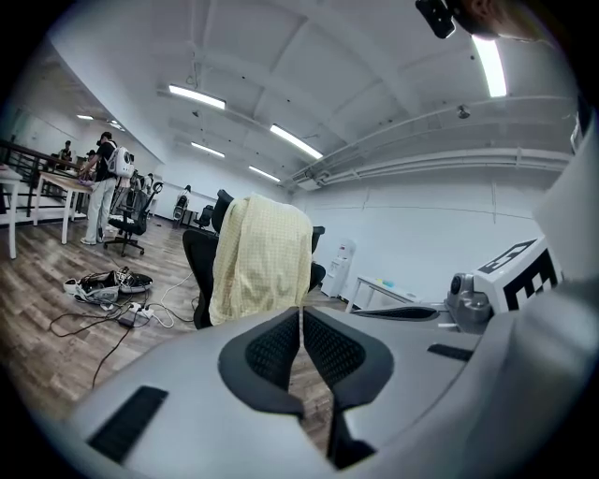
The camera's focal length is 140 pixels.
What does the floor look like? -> Wood-plank pattern
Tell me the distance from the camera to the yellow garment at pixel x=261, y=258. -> 0.22 m
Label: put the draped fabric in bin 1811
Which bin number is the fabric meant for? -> The fabric is meant for bin 1811.
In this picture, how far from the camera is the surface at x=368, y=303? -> 2.08 m
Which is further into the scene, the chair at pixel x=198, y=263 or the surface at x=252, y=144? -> the surface at x=252, y=144
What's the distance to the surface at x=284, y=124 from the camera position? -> 2.99 m
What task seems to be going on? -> Possibly handling the fabric draped on a chair
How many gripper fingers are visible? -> Two
